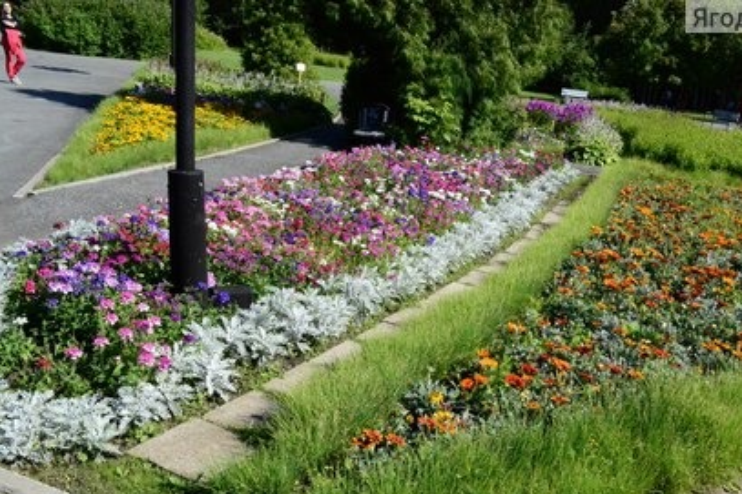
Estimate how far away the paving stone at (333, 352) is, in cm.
469.5
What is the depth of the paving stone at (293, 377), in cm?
430.7
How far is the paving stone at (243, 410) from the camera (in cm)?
388.7
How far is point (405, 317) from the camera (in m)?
5.514
